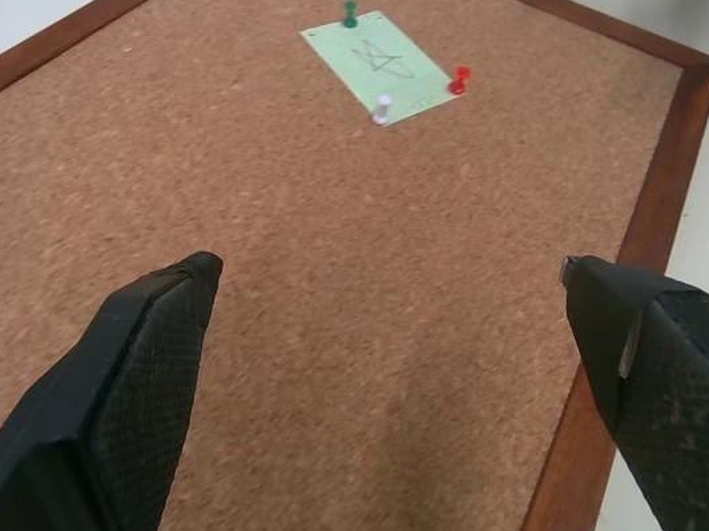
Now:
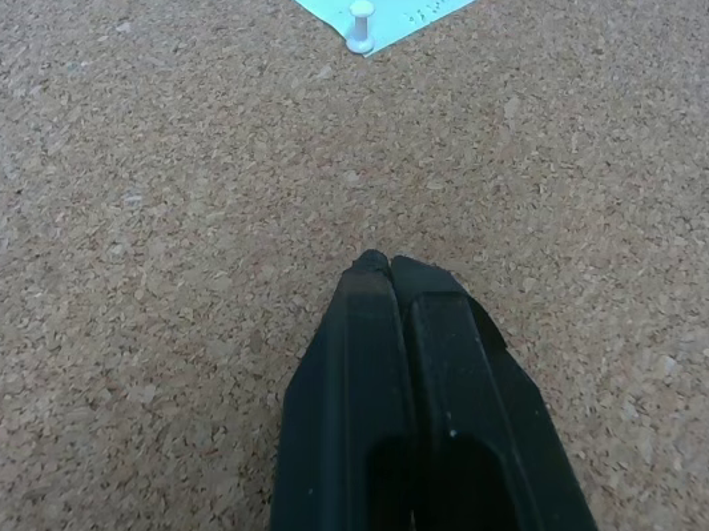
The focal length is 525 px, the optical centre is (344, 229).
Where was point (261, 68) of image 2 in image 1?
[320, 125]
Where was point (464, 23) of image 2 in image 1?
[445, 113]
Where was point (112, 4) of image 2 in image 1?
[228, 70]
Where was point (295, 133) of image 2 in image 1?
[338, 168]
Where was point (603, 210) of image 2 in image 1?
[504, 234]
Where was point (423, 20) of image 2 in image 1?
[421, 108]
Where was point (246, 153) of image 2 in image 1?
[309, 176]
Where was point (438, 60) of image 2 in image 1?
[426, 135]
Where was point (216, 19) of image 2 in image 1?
[293, 89]
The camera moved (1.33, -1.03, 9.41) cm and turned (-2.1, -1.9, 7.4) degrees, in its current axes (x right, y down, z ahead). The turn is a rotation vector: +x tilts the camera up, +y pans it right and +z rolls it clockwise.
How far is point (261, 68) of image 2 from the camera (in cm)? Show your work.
In image 1: (320, 125)
Lens distortion: small
Corrected for the turn = (320, 125) rotated by (2.1, 1.9, -7.4) degrees = (323, 108)
Parallax in x = 323 - 261 = 62 px
Pixels from centre = 323 - 344 = -21 px
Depth = (focal length × move right - pixels from centre × move ahead) / parallax = (525 × 1.33 - (-21) × 9.41) / 62 = (698.25 - (-197.61)) / 62 = 895.86 / 62 = 14.4 cm
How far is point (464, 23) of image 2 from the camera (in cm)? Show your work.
In image 1: (445, 113)
Lens distortion: small
Corrected for the turn = (445, 113) rotated by (2.1, 1.9, -7.4) degrees = (447, 78)
Parallax in y = 78 - 23 = 55 px
Pixels from centre = 78 - 229 = -151 px
Depth = (focal length × move down - pixels from centre × move ahead) / parallax = (525 × (-1.03) - (-151) × 9.41) / 55 = (-540.75 - (-1420.91)) / 55 = 880.16 / 55 = 16.0 cm
